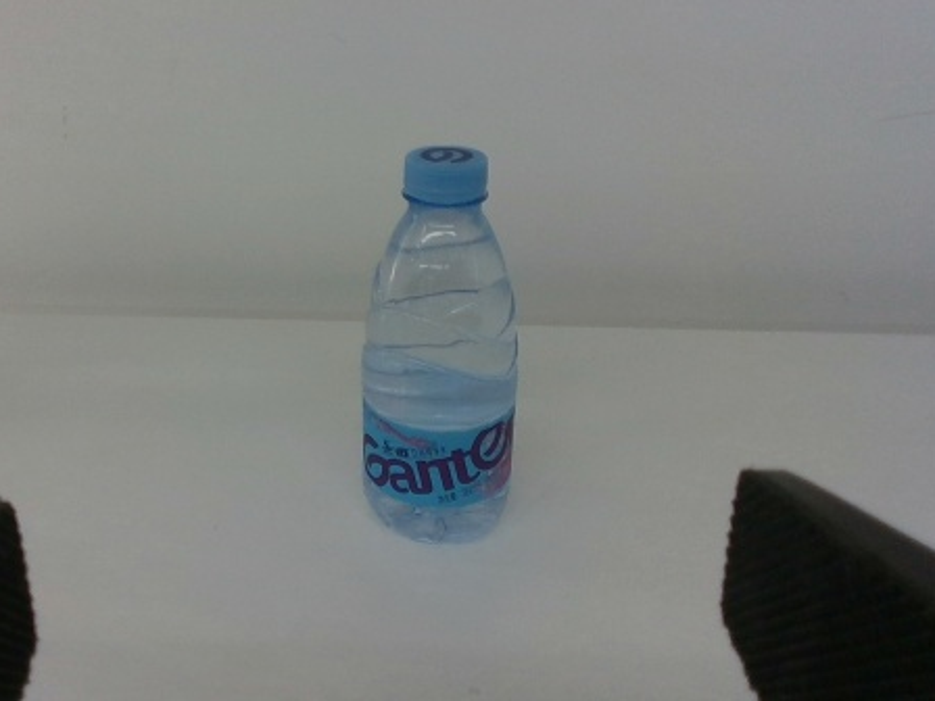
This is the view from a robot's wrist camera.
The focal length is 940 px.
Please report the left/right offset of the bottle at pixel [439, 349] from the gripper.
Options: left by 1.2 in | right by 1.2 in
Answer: right by 1.2 in
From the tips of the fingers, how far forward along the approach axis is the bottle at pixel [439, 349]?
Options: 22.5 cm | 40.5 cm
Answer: 22.5 cm
